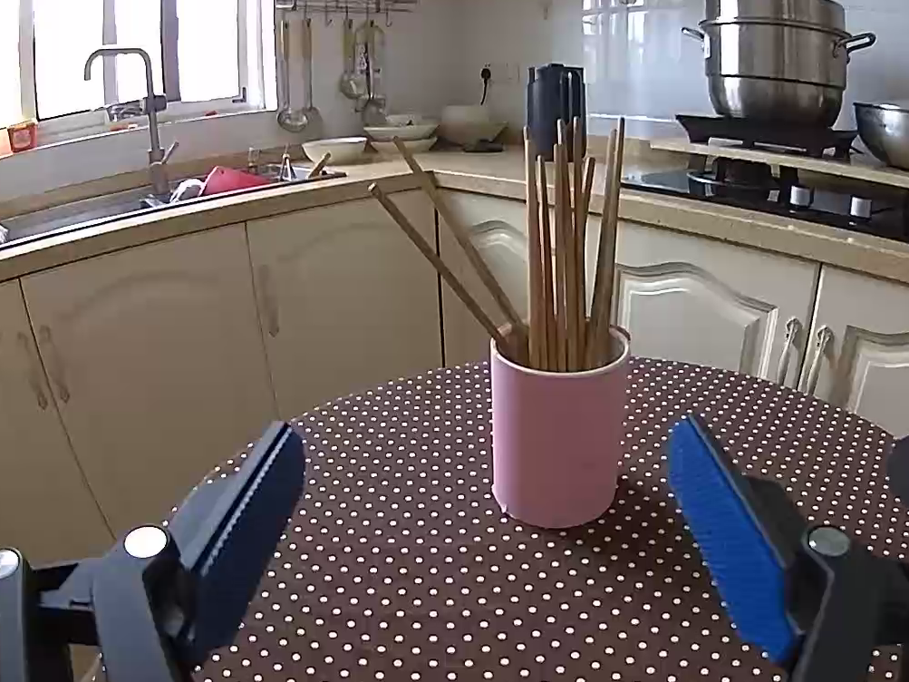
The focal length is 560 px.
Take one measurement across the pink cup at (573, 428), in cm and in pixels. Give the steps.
Physical size ≈ 7.8 cm
Endpoints: (492, 430), (623, 427)
Size in pixels = sqrt((623 - 492)^2 + (430 - 427)^2) = 131 px
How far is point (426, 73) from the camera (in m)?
1.789
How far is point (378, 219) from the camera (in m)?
1.142
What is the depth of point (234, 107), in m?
1.477
